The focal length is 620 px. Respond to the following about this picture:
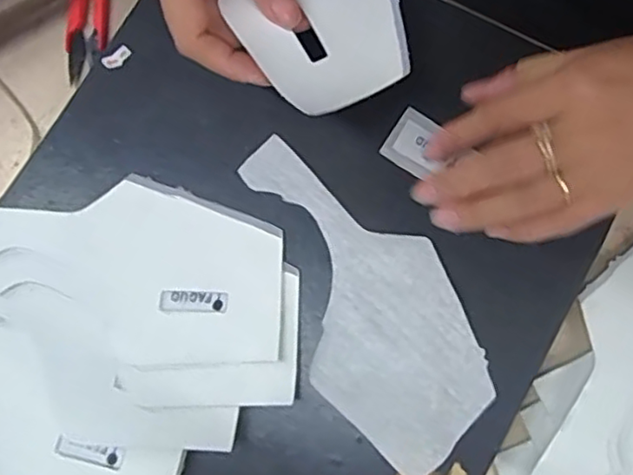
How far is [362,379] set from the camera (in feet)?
1.083

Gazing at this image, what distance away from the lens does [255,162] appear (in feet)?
1.164

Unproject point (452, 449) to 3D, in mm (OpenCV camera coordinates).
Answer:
(71, 106, 322)

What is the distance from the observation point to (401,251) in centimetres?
33.3

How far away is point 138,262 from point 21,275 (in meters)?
0.061

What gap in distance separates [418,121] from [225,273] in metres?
0.135

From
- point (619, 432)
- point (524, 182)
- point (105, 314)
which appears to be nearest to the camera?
point (524, 182)

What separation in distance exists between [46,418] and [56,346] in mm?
36

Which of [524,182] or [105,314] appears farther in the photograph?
[105,314]

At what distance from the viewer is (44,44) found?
411 millimetres

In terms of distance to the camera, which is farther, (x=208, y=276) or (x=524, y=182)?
(x=208, y=276)

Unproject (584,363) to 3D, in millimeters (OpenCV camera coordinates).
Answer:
(144, 66, 324)

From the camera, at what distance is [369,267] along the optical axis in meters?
0.335

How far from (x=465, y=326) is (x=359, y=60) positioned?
149mm

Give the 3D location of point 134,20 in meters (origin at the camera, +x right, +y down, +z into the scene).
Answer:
(-0.107, -0.132, 0.378)

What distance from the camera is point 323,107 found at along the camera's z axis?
12.01 inches

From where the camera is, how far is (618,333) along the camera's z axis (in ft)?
1.056

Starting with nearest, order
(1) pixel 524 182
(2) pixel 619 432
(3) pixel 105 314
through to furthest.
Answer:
(1) pixel 524 182 < (2) pixel 619 432 < (3) pixel 105 314

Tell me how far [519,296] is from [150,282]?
0.640ft

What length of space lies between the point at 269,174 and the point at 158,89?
0.087m

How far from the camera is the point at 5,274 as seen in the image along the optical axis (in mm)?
354

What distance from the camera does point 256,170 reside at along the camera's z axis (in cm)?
35.1
